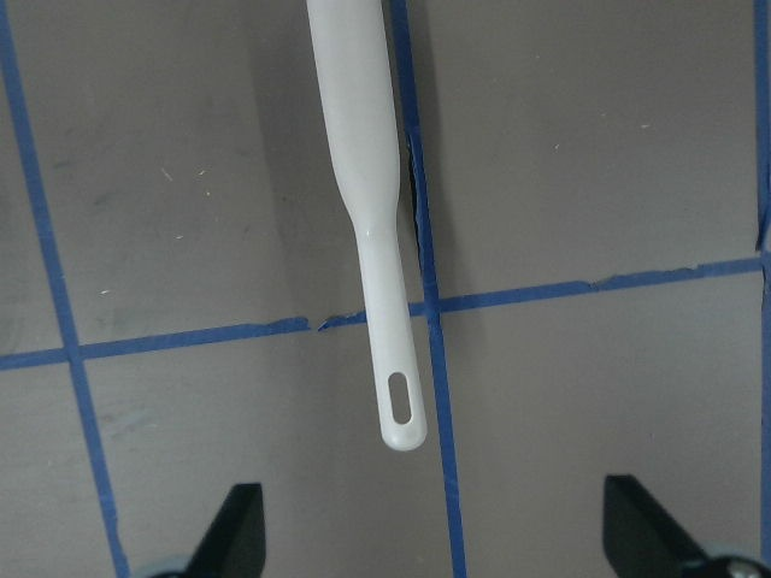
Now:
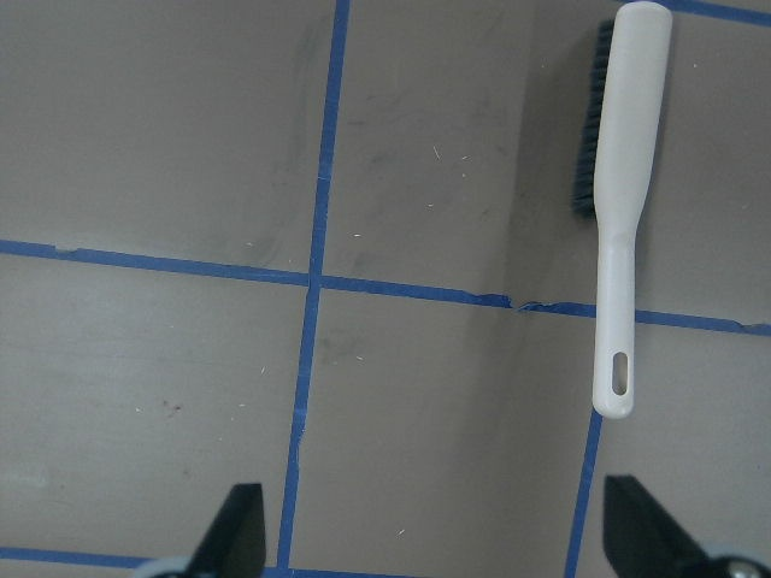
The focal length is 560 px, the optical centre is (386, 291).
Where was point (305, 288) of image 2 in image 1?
[66, 364]
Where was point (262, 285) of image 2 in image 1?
[16, 373]
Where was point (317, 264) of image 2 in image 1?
[70, 334]
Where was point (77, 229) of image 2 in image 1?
out of view
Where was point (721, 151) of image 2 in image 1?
[510, 86]
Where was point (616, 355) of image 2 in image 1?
[391, 377]
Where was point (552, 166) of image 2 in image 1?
[310, 156]
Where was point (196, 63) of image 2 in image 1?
out of view
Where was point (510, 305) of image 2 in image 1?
[307, 326]
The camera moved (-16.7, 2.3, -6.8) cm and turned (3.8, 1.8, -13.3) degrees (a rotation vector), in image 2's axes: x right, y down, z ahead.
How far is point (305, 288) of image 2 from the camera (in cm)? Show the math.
Match in image 1: (66, 364)
Lens distortion: small
Corrected for the turn = (66, 364) rotated by (-3.8, -1.8, 13.3) degrees = (27, 324)
Parallax in x = 27 - 305 = -278 px
Pixels from centre = 27 - 386 = -359 px
Depth = (focal length * move right - pixels from centre * move ahead) / parallax = (560 * (-16.7) - (-359) * (-6.8)) / (-278) = (-9352 - 2441.2) / (-278) = -11793.2 / (-278) = 42.4 cm
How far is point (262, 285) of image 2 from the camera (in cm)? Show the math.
Match in image 1: (16, 373)
Lens distortion: small
Corrected for the turn = (16, 373) rotated by (-3.8, -1.8, 13.3) degrees = (-26, 321)
Parallax in x = -26 - 262 = -288 px
Pixels from centre = -26 - 386 = -412 px
Depth = (focal length * move right - pixels from centre * move ahead) / parallax = (560 * (-16.7) - (-412) * (-6.8)) / (-288) = (-9352 - 2801.6) / (-288) = -12153.6 / (-288) = 42.2 cm
